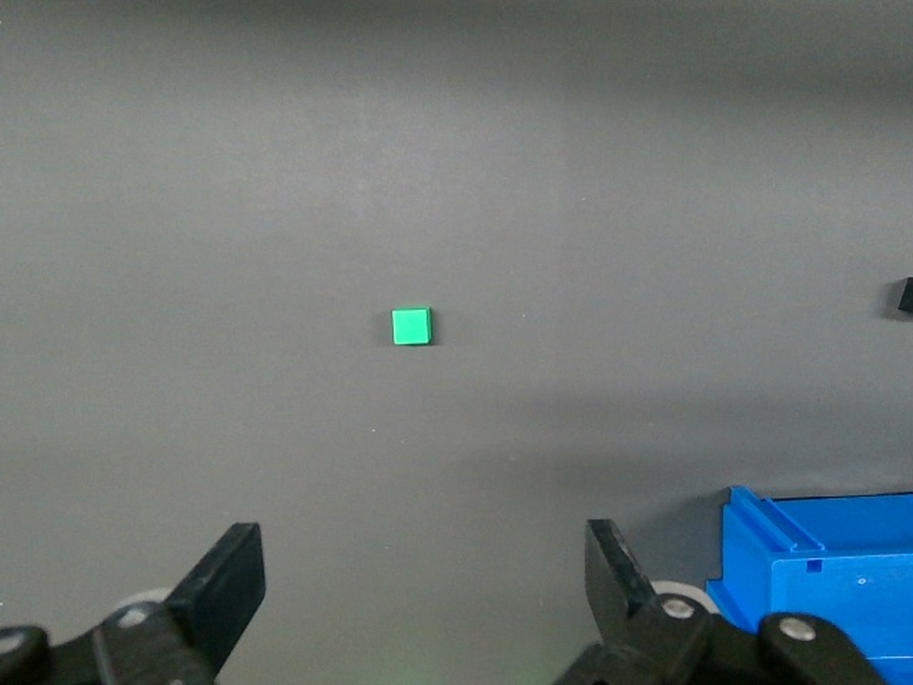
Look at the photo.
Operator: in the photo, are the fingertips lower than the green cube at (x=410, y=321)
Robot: Yes.
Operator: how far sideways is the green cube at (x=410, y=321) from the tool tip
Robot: Left 4.3 centimeters.
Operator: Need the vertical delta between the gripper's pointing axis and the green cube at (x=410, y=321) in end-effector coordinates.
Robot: Up 5.4 centimeters.
